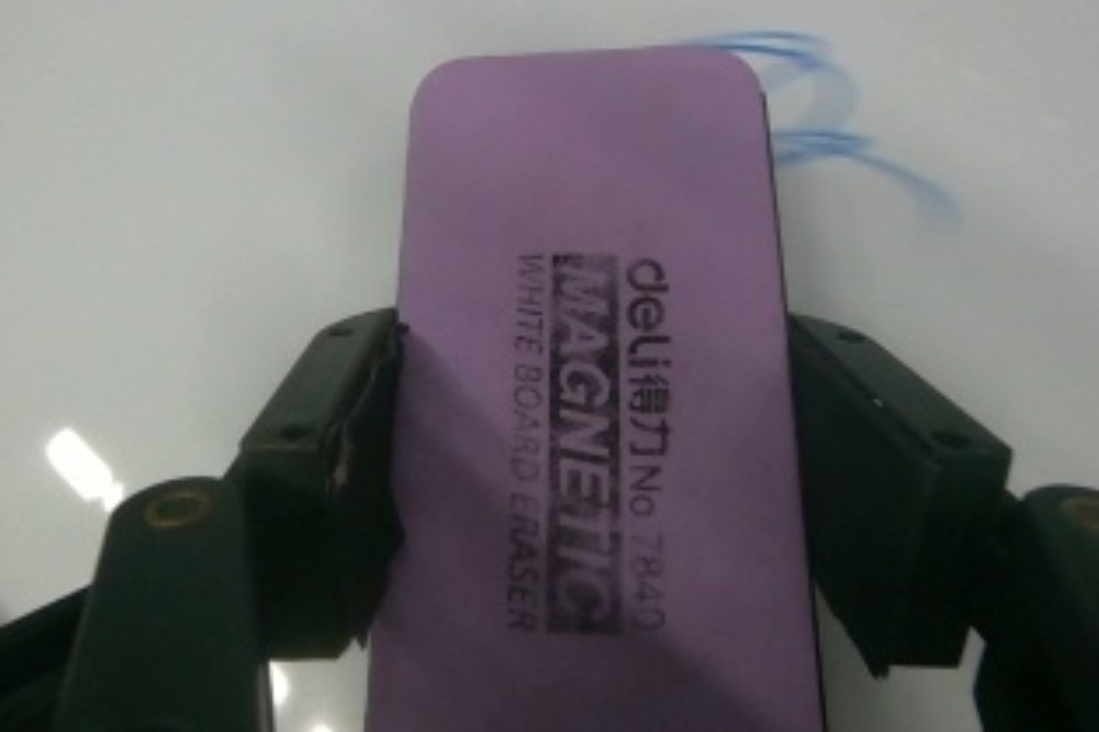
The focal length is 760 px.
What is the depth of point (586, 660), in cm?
7.7
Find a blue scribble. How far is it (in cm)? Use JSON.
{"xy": [813, 141], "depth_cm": 13.4}
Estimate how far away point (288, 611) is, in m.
0.07
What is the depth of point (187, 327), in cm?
13.6
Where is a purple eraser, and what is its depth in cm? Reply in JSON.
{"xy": [596, 625], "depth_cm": 7.8}
